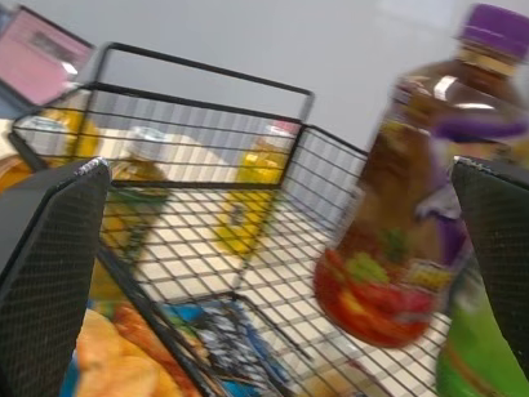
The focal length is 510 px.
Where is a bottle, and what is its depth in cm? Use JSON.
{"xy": [381, 281], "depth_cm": 21.2}
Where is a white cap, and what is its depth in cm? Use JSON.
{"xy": [146, 142], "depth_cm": 38.4}
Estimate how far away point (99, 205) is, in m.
0.097
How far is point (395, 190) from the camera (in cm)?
20.8
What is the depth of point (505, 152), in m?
0.194
